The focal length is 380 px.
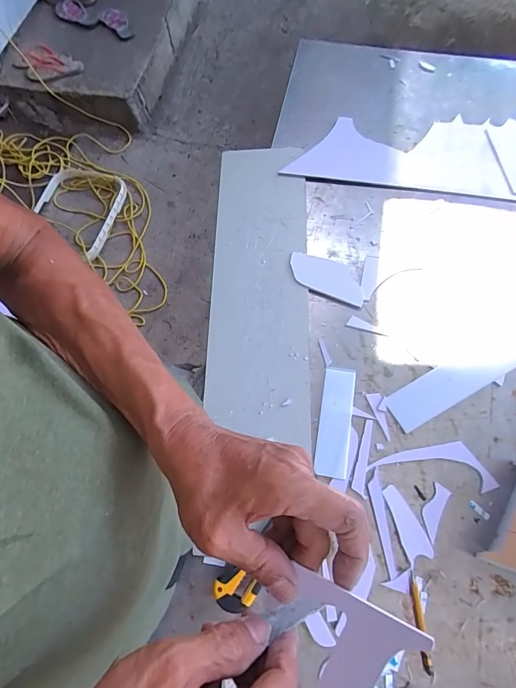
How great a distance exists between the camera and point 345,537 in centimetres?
21.6

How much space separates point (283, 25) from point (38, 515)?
8.851 ft

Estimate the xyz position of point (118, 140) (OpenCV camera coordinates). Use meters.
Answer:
(-0.603, -0.884, 1.637)

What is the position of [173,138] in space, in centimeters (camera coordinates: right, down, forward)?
(-36.9, -89.3, 164.3)

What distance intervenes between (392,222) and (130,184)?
1.29m

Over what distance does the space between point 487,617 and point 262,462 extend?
373 millimetres

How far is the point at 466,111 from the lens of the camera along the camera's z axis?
0.66m

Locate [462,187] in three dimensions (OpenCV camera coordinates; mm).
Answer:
(319, -244, 589)

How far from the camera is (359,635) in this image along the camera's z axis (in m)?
0.21

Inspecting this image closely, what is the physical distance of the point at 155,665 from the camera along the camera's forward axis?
0.599 ft

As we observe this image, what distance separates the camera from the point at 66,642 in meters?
0.23

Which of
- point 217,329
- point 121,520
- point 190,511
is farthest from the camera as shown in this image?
point 217,329

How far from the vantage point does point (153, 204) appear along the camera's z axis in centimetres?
155.5

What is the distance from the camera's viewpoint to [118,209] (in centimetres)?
149.9

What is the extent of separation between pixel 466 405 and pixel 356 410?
0.453 ft

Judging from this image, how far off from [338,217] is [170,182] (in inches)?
48.10

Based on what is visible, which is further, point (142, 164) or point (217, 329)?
point (142, 164)

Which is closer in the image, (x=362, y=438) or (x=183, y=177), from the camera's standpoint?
(x=362, y=438)

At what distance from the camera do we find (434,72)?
70.1 centimetres

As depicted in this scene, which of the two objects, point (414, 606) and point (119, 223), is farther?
point (119, 223)

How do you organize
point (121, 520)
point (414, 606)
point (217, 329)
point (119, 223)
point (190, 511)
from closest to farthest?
1. point (190, 511)
2. point (121, 520)
3. point (414, 606)
4. point (217, 329)
5. point (119, 223)

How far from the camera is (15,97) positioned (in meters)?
1.59

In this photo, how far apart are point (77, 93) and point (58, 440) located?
68.79 inches
